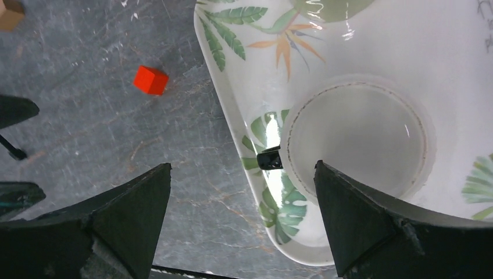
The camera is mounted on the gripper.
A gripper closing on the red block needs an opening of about 34mm.
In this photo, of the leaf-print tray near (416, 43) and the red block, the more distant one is the red block.
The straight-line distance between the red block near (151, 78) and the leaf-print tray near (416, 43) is 260mm.
